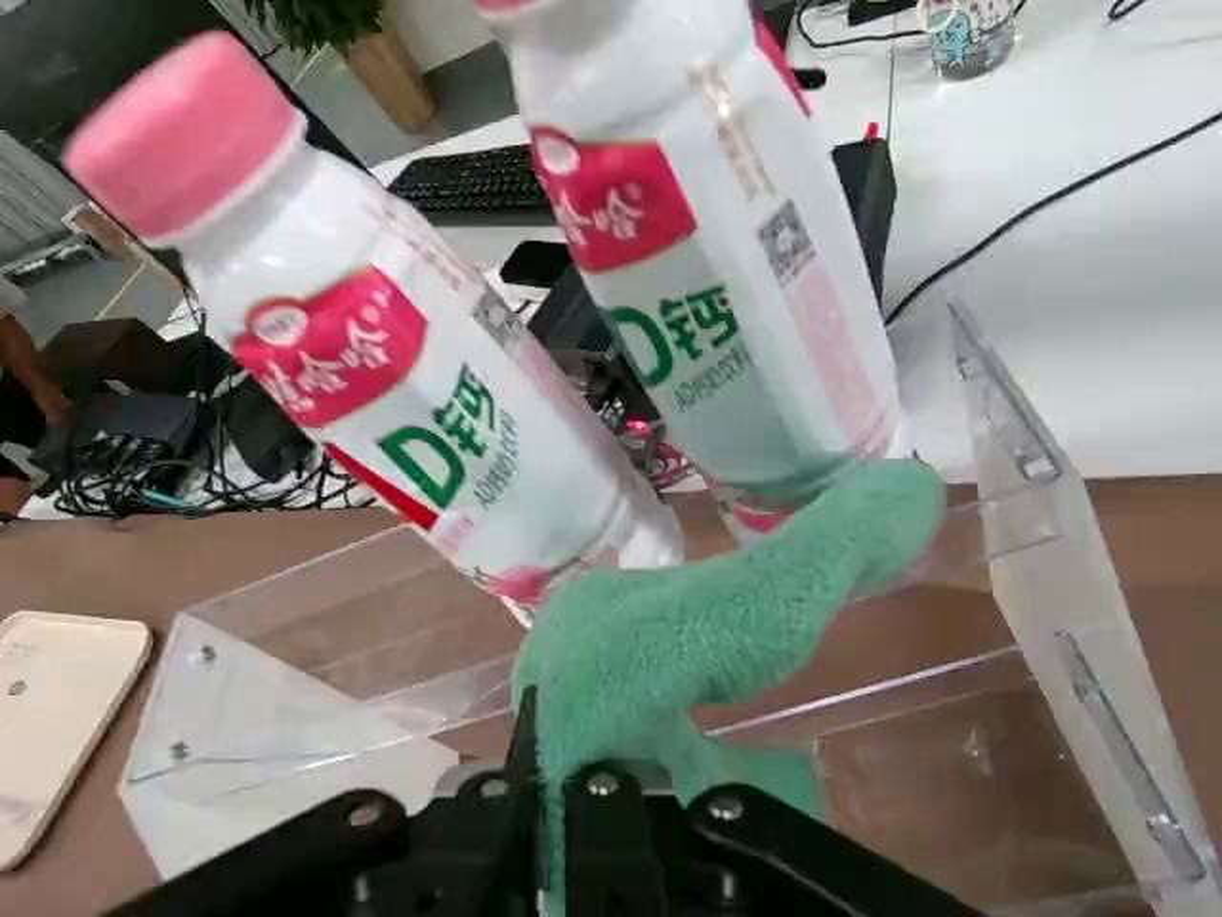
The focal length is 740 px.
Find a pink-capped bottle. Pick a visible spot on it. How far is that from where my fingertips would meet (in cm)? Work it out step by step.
Where the fingertips would meet: pixel (572, 721), depth ≈ 15.6 cm
Pink-capped bottle: pixel (379, 339), depth ≈ 15.4 cm
Ahead = object depth - fingertip depth = 15.4 - 15.6 = -0.2 cm
Right of the fingertips ≈ -4.1 cm
Down from the fingertips ≈ -8.0 cm
Straight-line distance = √(ahead² + right² + down²) = √((-0.2)² + (-4.1)² + (-8.0)²) = 9.0 cm
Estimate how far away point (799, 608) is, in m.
0.134
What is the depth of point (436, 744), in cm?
46.5
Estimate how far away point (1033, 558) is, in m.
0.269
